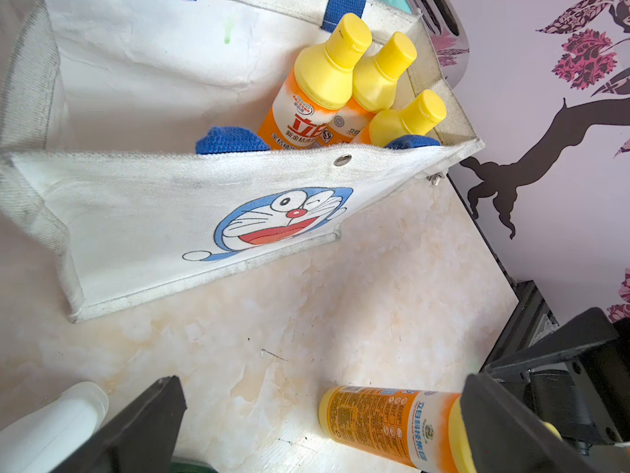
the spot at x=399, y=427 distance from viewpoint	25.6 cm
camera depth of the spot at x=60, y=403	15.7 cm
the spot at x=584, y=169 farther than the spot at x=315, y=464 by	22.0 cm
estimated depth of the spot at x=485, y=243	72.4 cm
